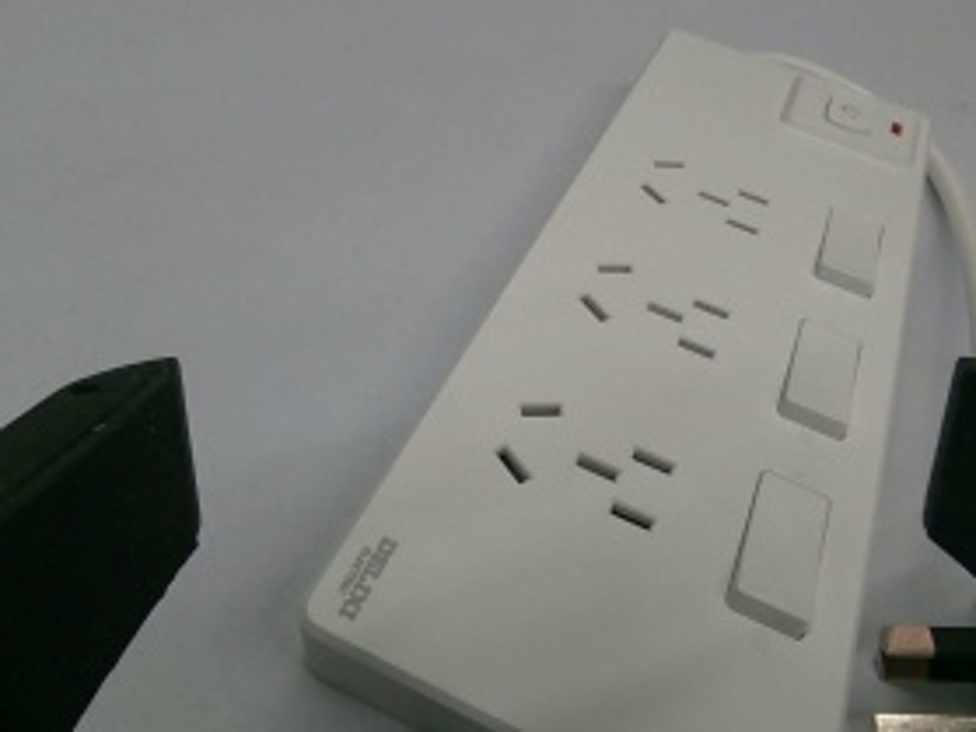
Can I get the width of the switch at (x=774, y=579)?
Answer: 1.4 cm.
